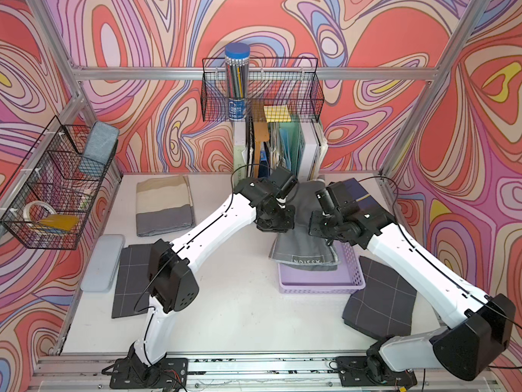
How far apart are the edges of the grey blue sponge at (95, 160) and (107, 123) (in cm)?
11.5
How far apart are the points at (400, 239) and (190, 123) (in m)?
0.838
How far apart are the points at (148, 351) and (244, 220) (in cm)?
36.0
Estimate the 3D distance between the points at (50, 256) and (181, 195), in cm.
47.9
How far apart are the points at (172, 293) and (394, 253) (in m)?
0.398
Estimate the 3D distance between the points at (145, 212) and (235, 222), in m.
0.648
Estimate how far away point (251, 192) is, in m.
0.585
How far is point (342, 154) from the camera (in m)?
1.196
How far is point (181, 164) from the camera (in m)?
1.234
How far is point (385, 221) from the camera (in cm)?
54.3
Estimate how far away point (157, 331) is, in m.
0.581
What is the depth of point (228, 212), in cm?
55.9
